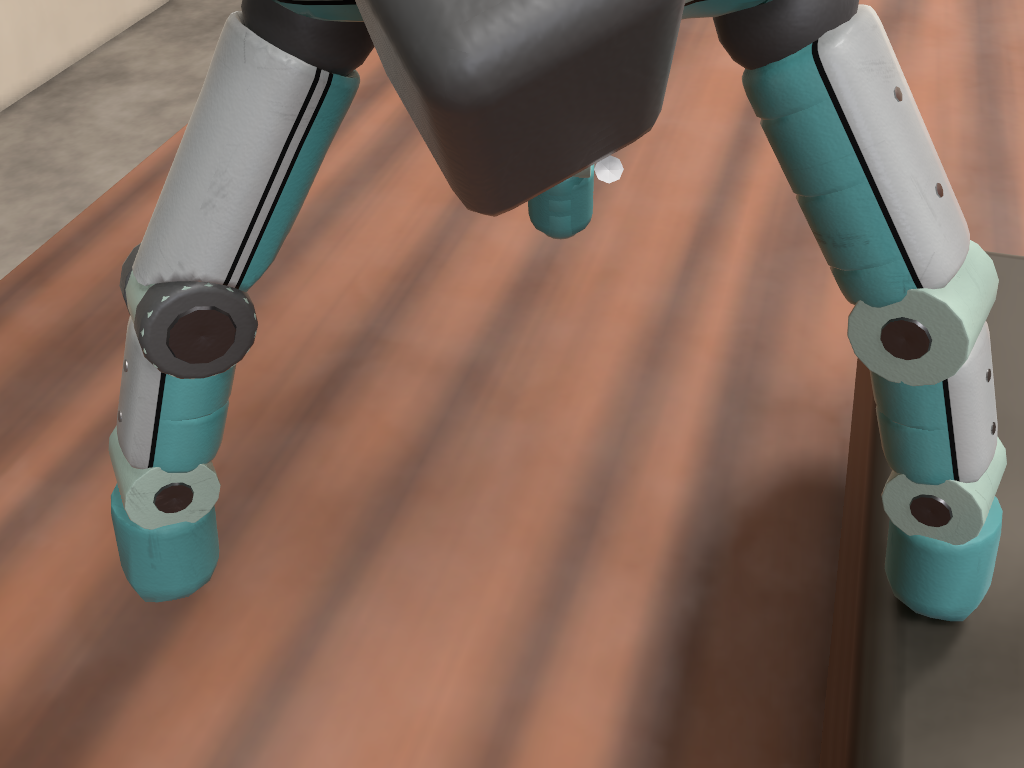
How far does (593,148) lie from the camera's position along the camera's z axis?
7.3 centimetres

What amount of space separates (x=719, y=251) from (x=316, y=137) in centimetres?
28.3

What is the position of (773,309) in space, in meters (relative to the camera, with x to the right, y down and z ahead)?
(0.099, -0.028, 0.369)

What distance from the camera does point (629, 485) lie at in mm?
305

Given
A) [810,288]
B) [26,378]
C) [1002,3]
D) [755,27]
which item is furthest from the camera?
[1002,3]

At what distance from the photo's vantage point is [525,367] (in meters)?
0.349

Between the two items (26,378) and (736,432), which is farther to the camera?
(26,378)

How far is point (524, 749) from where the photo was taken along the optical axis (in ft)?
0.790

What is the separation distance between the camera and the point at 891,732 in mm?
162

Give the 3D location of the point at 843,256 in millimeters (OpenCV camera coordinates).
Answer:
(48, -18, 141)

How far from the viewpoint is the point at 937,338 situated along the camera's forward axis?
140mm

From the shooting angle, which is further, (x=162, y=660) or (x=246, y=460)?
(x=246, y=460)

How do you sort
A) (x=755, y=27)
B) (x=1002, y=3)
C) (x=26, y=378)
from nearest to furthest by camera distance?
(x=755, y=27) < (x=26, y=378) < (x=1002, y=3)

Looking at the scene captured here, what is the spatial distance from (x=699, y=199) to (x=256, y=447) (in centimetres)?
22.3

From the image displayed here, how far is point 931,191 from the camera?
0.135 m

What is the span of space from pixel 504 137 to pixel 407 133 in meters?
0.440

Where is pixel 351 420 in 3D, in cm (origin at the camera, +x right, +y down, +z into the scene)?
(-5.5, 1.2, 33.2)

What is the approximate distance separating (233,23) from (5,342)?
0.936ft

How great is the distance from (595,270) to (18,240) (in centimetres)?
192.7

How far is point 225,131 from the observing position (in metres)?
0.136

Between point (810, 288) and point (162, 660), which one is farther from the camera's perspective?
point (810, 288)

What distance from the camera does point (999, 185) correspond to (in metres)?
0.428

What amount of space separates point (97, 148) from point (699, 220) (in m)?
2.192
